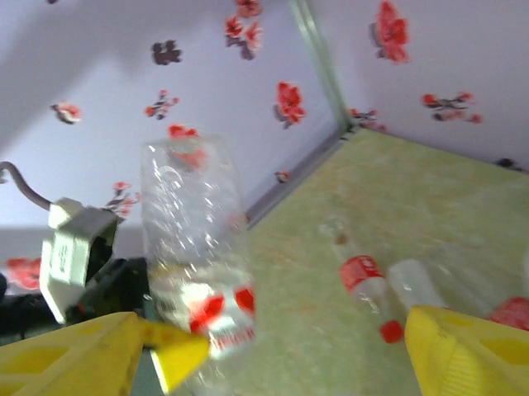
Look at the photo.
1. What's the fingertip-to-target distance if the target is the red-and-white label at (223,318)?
Looks like 14.4 centimeters.
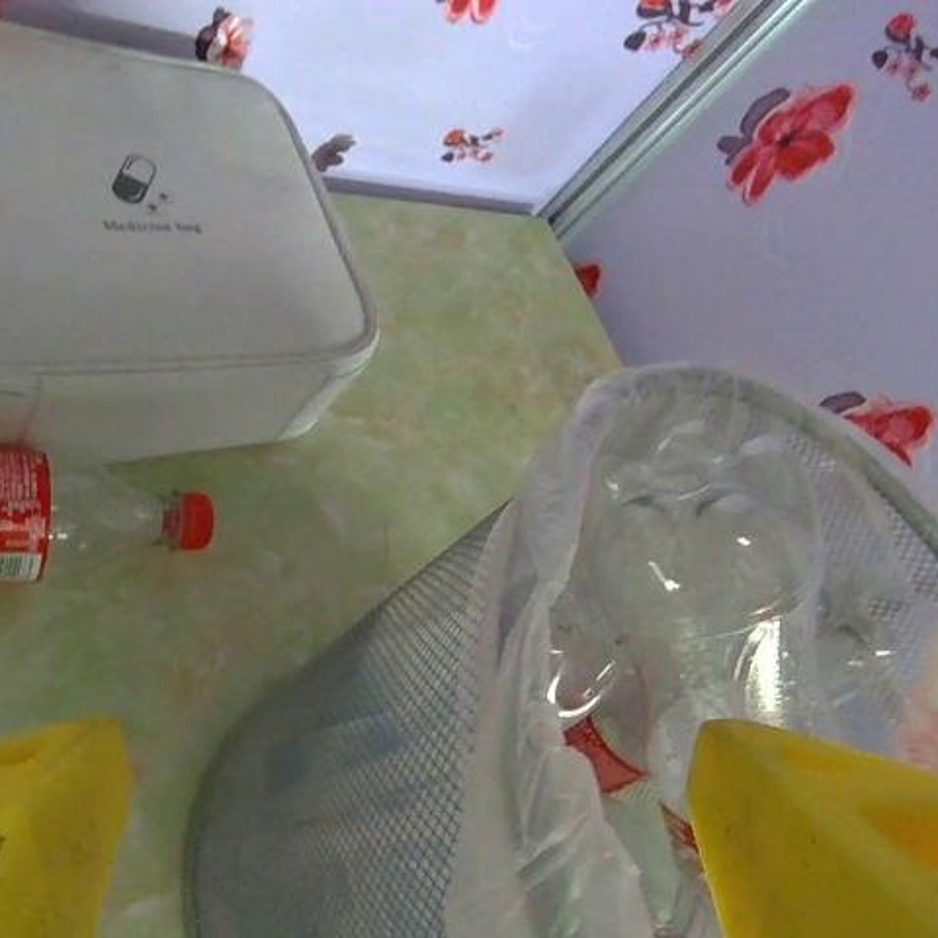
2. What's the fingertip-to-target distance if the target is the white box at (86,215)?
Looks like 36.4 centimeters.
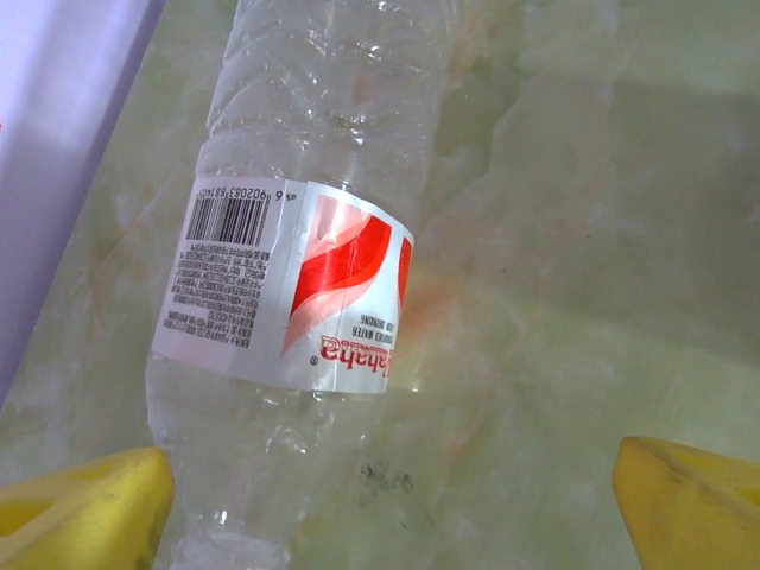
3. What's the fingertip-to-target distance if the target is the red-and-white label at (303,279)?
Looks like 4.6 centimeters.
